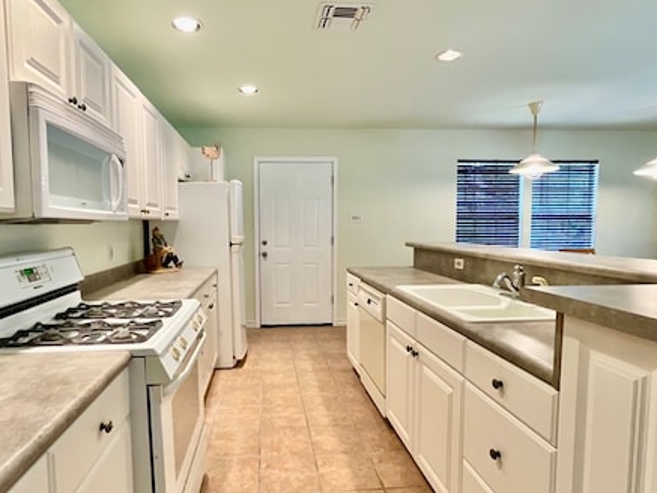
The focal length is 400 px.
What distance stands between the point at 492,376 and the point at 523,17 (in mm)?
2033

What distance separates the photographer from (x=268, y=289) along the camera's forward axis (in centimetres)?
484

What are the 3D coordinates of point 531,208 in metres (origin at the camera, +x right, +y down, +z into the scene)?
(2.55, -0.48, 5.40)

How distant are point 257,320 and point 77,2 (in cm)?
361

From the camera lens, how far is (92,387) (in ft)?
2.93

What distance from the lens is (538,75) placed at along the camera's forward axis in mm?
3325

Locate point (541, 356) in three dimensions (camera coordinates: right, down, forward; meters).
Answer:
(0.58, 0.31, 1.17)

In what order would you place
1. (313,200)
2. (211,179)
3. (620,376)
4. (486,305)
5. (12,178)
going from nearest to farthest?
(620,376), (12,178), (486,305), (211,179), (313,200)

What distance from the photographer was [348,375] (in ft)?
11.0

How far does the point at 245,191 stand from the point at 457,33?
290cm

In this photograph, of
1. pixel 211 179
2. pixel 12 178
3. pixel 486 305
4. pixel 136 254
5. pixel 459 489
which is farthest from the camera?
pixel 211 179

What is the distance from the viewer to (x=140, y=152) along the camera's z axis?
233 centimetres

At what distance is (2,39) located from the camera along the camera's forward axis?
41.7 inches

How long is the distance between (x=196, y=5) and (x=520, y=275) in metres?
2.14

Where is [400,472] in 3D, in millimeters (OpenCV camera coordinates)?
(355, 1155, 2071)

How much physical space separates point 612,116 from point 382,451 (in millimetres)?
4533

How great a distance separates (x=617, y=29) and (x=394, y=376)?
7.98 ft

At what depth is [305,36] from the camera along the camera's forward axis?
244 cm

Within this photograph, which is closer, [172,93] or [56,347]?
[56,347]

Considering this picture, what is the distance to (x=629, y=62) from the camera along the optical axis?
123 inches

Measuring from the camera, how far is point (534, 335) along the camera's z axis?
1383 millimetres

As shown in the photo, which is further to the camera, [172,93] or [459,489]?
[172,93]

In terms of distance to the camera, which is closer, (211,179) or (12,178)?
(12,178)
